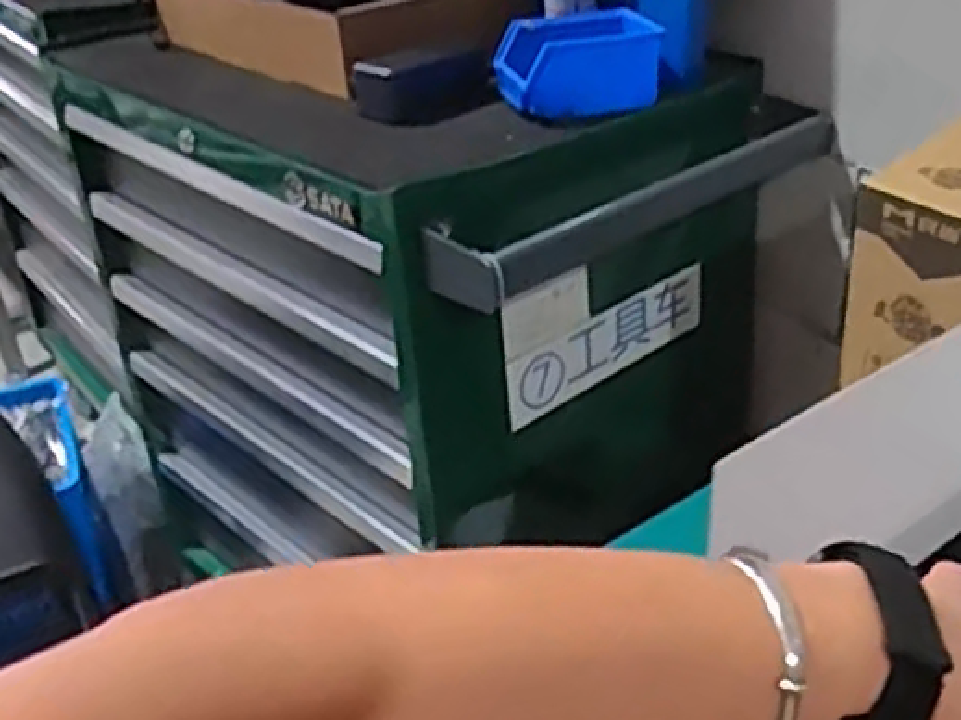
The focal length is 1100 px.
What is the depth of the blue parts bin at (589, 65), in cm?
101.5
